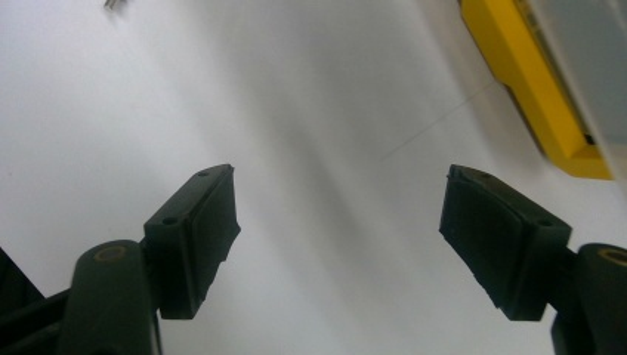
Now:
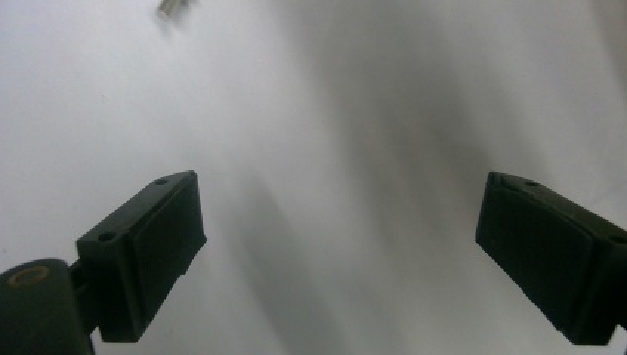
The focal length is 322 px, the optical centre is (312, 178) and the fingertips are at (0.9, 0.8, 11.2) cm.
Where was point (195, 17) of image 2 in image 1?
[132, 8]
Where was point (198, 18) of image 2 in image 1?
[135, 9]
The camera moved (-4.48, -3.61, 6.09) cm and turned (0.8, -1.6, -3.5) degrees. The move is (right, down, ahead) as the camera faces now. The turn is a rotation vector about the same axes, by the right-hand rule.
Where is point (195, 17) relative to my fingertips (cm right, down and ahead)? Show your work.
Same point in image 1: (132, 8)
Lens distortion: small
Corrected for the turn = (132, 8) rotated by (-0.8, 1.6, 3.5) degrees = (155, 6)
Parallax in x = 155 - 195 = -40 px
Pixels from centre = 155 - 312 = -157 px
Depth = (focal length * move right - pixels from centre * move ahead) / parallax = (322 * (-4.48) - (-157) * 6.09) / (-40) = (-1442.56 - (-956.13)) / (-40) = -486.43 / (-40) = 12.2 cm
Right of the camera = (x - centre x) * depth / focal length = (195 - 312) * 12.2 / 322 = -4.4 cm
Down from the camera = (y - centre y) * depth / focal length = (17 - 178) * 12.2 / 322 = -6.1 cm
From the fingertips = (right, down, depth) - fingertips = (-4.4, -6.1, 12.2) - (0.9, 0.8, 11.2) = (-5.3, -6.9, 1.0) cm
Between the fingers? no
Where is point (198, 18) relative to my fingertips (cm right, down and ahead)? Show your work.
Same point in image 1: (135, 9)
Lens distortion: small
Corrected for the turn = (135, 9) rotated by (-0.8, 1.6, 3.5) degrees = (158, 7)
Parallax in x = 158 - 198 = -40 px
Pixels from centre = 158 - 312 = -154 px
Depth = (focal length * move right - pixels from centre * move ahead) / parallax = (322 * (-4.48) - (-154) * 6.09) / (-40) = (-1442.56 - (-937.86)) / (-40) = -504.7 / (-40) = 12.6 cm
Right of the camera = (x - centre x) * depth / focal length = (198 - 312) * 12.6 / 322 = -4.5 cm
Down from the camera = (y - centre y) * depth / focal length = (18 - 178) * 12.6 / 322 = -6.3 cm
From the fingertips = (right, down, depth) - fingertips = (-4.5, -6.3, 12.6) - (0.9, 0.8, 11.2) = (-5.4, -7.1, 1.4) cm
Between the fingers? no
